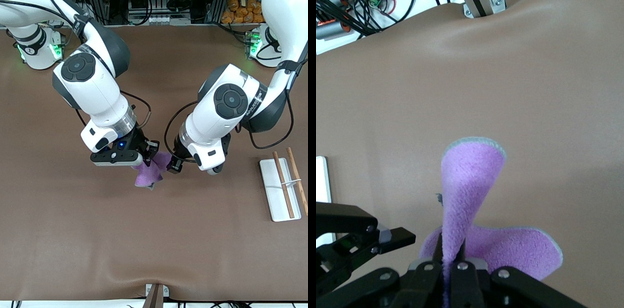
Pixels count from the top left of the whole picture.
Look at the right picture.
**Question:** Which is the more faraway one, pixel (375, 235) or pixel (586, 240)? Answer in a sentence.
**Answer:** I think pixel (586, 240).

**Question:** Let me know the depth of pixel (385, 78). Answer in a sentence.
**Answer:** The camera is 0.542 m from pixel (385, 78).

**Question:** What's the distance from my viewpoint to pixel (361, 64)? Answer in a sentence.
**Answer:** It's roughly 0.566 m from the lens.

